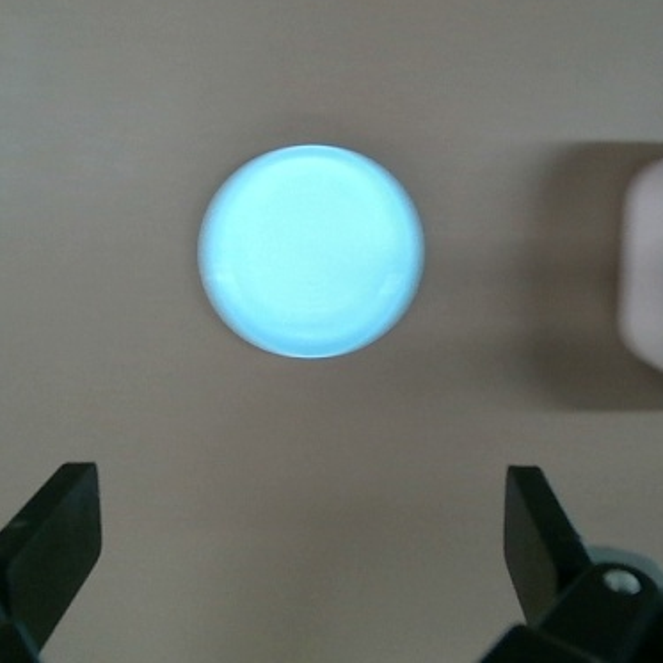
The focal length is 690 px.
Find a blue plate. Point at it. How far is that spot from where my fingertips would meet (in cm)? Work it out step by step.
Where the fingertips would meet: pixel (301, 504), depth ≈ 16.4 cm
Blue plate: pixel (310, 255), depth ≈ 61.6 cm
Forward = object depth − fingertip depth = 61.6 − 16.4 = 45.2 cm
Right of the fingertips ≈ -2.1 cm
Down from the fingertips ≈ -5.2 cm
Straight-line distance = √(forward² + right² + down²) = √(45.2² + (-2.1)² + (-5.2)²) = 45.5 cm
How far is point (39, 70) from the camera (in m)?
0.580
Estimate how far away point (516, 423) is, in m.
0.658
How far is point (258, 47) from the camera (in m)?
0.602
